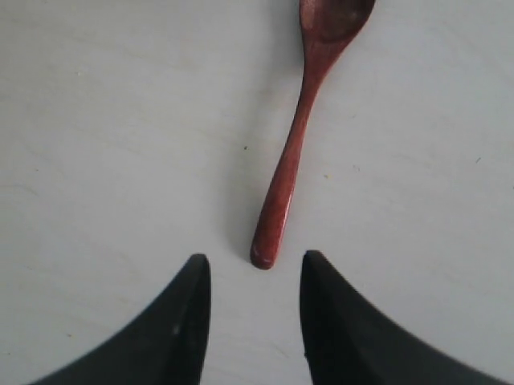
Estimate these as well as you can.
Side offset from my fingertips to the wooden spoon at (331, 23) in metres?
0.043 meters right
Along the gripper's pointing direction, how far is the fingertip plane from the wooden spoon at (331, 23) in metres?
approximately 0.131 meters
Is moving up or moving down in the wrist cam view what aims the gripper at the wooden spoon at (331, 23)?
up
